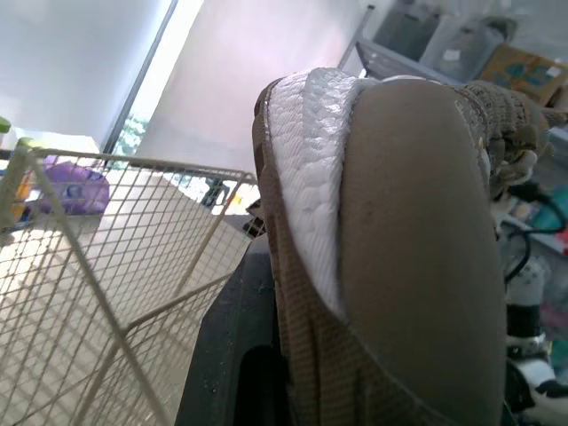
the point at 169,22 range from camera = 39.2 inches.
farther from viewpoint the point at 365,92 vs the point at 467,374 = The point at 365,92.
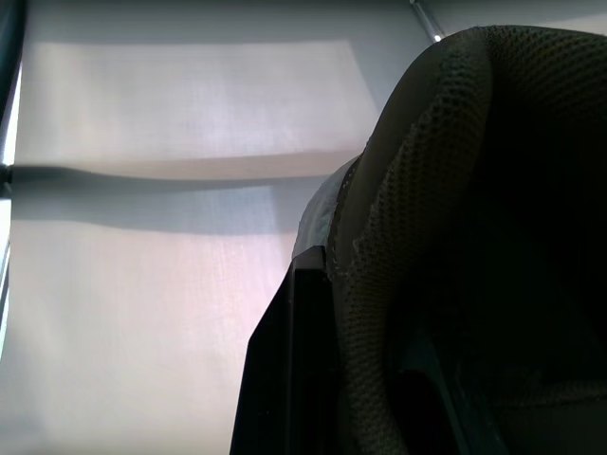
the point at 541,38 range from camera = 2.4 inches.
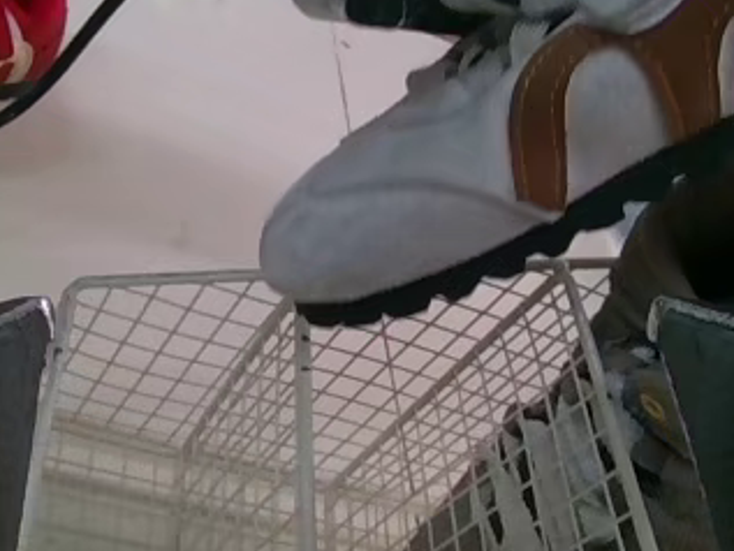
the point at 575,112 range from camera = 6.2 inches.
